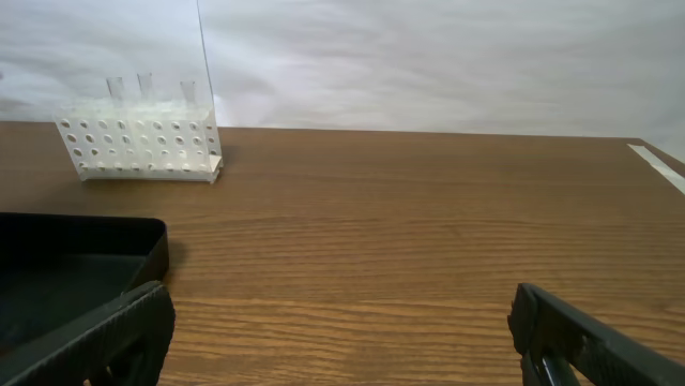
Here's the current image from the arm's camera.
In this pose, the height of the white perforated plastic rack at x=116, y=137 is 9.1 cm.
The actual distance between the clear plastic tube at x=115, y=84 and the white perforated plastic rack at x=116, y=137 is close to 20.0 cm.
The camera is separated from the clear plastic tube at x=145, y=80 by 57.3 cm.
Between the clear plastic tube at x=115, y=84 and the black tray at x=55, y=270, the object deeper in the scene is the clear plastic tube.
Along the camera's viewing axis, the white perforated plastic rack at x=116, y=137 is 42.7 cm out.
